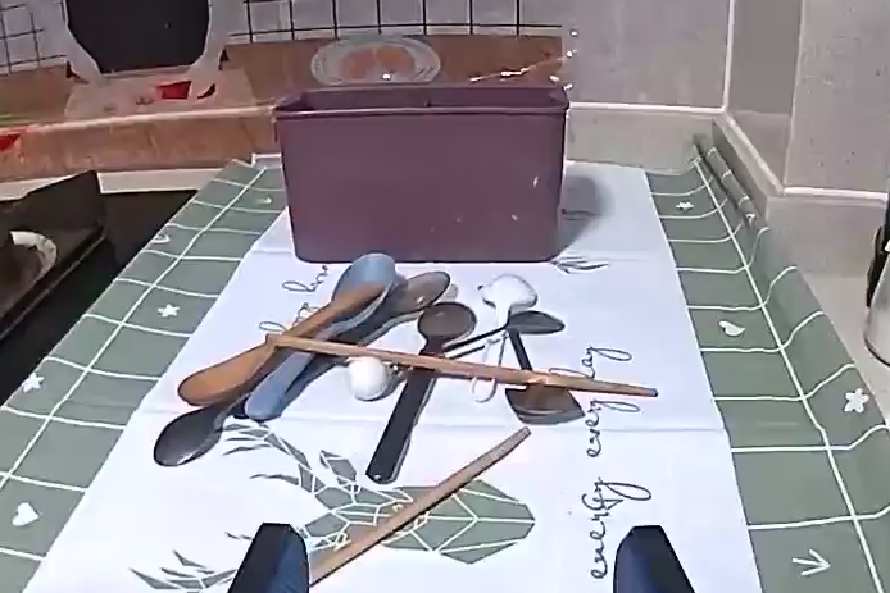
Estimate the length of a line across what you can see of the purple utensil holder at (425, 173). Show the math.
Actual size: about 17.9 cm
Opposite edges: (285, 172), (561, 172)
Apparent size = 561 - 285 = 276 px
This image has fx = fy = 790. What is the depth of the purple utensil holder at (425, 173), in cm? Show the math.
Distance = focal length * actual size / apparent size = 790 * 17.9 / 276 = 51.2 cm
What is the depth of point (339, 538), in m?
0.315
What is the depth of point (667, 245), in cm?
54.5
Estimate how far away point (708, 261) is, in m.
0.519
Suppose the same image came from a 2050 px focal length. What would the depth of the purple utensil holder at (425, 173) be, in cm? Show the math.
Distance = focal length * actual size / apparent size = 2050 * 17.9 / 276 = 133.0 cm
